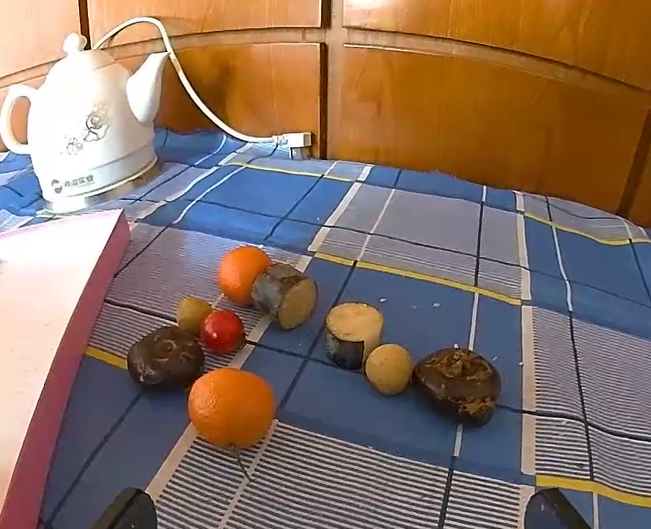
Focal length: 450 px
How far off is the point at x=15, y=500 from whoever took this picture (cm)? Leave out the unit.
14.1
If I'm looking through this camera, how far away is the point at x=39, y=142 (cm)? Leave out the unit.
40.8
Pick the nearer of the point at x=443, y=154 and the point at x=531, y=243.
point at x=531, y=243
Range to the point at x=13, y=475 (cm)? Leave out the unit.
14.5
Does the point at x=40, y=403 or the point at x=215, y=77 sit farther from the camera?
point at x=215, y=77
